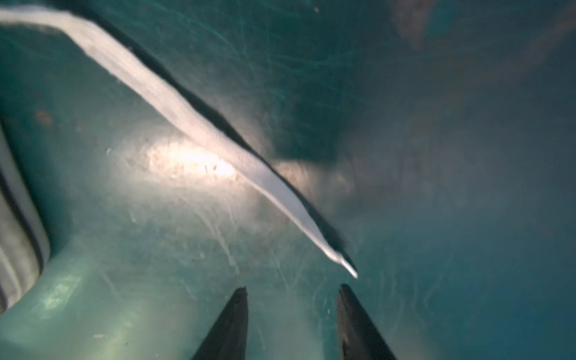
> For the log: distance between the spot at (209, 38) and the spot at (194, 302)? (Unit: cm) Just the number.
13.8
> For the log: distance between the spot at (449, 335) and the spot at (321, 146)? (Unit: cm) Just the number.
16.0
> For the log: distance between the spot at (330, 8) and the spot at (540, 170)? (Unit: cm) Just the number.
10.3
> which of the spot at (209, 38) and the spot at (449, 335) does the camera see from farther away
spot at (449, 335)
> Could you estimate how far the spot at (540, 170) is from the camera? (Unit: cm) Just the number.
9.5
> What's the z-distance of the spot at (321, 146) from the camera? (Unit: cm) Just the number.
9.0
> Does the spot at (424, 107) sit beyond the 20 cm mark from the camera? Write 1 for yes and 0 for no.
0
